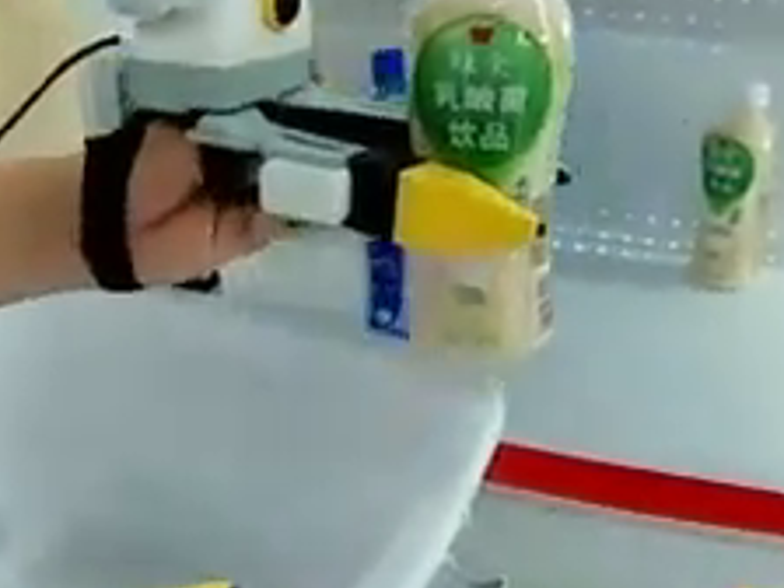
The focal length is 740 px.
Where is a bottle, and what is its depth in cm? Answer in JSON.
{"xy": [740, 145], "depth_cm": 57.2}
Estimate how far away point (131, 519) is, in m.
0.494
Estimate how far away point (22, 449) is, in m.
0.472
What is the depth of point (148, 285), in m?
0.312
